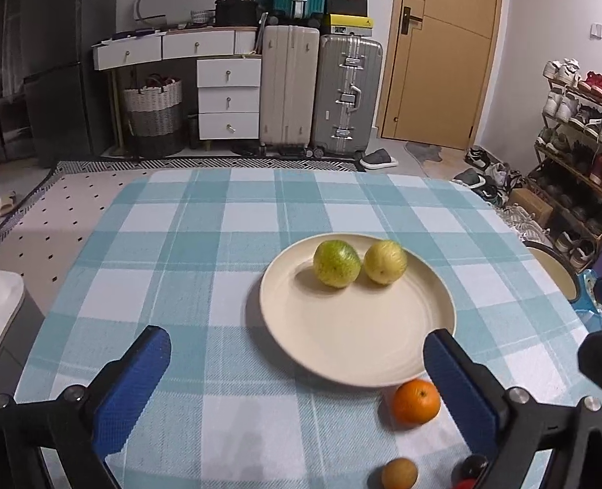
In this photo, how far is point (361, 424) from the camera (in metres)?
0.211

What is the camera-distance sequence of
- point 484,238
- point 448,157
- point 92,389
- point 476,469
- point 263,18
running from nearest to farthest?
1. point 92,389
2. point 476,469
3. point 484,238
4. point 263,18
5. point 448,157

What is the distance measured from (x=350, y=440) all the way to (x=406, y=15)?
2.361 metres

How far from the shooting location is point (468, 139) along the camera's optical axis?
2.249m

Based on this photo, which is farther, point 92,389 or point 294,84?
point 294,84

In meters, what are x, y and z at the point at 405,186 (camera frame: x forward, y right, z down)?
(0.549, 0.199, -0.109)

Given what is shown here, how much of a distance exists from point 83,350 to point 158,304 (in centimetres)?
9.6

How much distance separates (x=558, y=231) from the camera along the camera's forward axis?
4.036 ft

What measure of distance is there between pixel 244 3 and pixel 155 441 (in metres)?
1.763

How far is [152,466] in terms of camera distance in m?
0.163

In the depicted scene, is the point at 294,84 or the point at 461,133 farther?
the point at 461,133

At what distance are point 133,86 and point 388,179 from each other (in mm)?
1832

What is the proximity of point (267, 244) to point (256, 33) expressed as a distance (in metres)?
1.478

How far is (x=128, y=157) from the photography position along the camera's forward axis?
159.9cm

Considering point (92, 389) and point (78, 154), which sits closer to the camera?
point (92, 389)

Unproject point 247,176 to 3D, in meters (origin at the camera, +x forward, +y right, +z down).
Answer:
(0.522, -0.093, -0.120)

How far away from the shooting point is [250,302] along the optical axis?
306 millimetres

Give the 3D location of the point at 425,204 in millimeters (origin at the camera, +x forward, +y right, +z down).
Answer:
(506, 220, -71)

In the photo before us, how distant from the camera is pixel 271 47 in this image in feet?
4.377

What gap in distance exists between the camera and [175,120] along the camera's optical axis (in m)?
1.564

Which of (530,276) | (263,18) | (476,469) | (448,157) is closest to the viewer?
(476,469)

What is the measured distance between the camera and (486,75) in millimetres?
1868

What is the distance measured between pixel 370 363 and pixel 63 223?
141.9 cm
